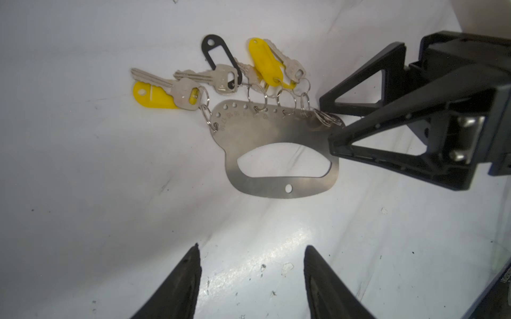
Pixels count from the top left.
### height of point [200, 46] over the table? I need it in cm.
Measured up from the table, point [200, 46] is at 0.0 centimetres.

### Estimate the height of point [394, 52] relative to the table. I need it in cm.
Measured up from the table, point [394, 52] is at 5.9 centimetres.

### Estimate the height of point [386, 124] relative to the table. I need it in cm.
Relative to the table, the height of point [386, 124] is 8.0 centimetres.

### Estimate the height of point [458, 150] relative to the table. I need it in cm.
Measured up from the table, point [458, 150] is at 9.8 centimetres.

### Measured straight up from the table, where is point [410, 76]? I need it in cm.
Point [410, 76] is 5.7 centimetres above the table.

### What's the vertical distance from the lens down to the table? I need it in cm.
The lens's height over the table is 15.6 centimetres.

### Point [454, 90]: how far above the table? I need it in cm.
Point [454, 90] is 10.8 centimetres above the table.

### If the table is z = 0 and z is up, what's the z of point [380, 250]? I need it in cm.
Relative to the table, the height of point [380, 250] is 0.0 centimetres.

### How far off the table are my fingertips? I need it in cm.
To bring its tips level with the table, the hand must descend 6.2 centimetres.

